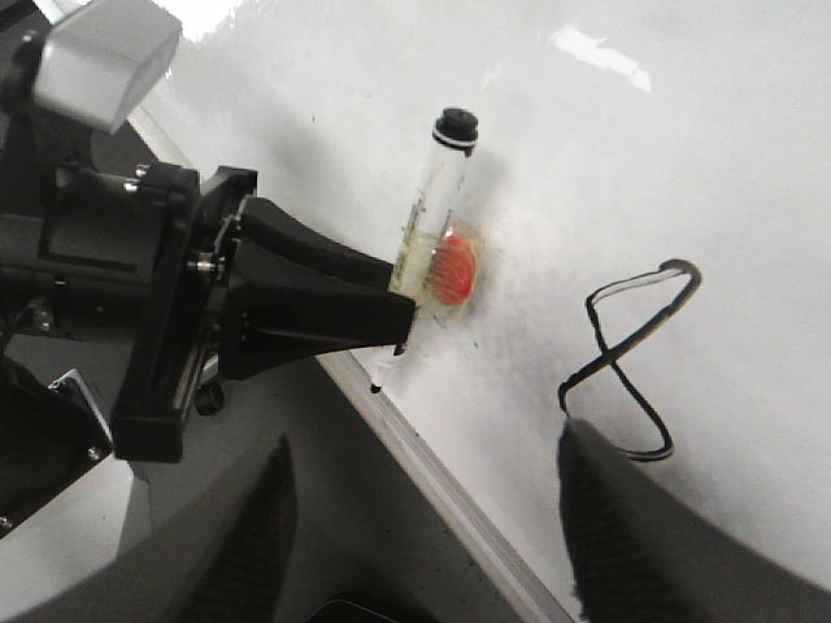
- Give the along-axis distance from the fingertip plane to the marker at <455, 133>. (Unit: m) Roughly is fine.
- About 0.12 m.
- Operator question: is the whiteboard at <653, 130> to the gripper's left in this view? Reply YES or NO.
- NO.
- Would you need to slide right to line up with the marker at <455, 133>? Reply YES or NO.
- YES.
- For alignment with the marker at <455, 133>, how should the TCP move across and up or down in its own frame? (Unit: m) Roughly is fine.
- Aligning the claw with the marker at <455, 133> in the gripper's frame takes 0.01 m to the right and 0.05 m up.
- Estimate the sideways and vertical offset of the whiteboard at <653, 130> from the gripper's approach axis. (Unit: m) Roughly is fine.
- You'd move 0.08 m to the right and 0.05 m up.
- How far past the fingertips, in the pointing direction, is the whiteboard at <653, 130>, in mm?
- Still 113 mm.
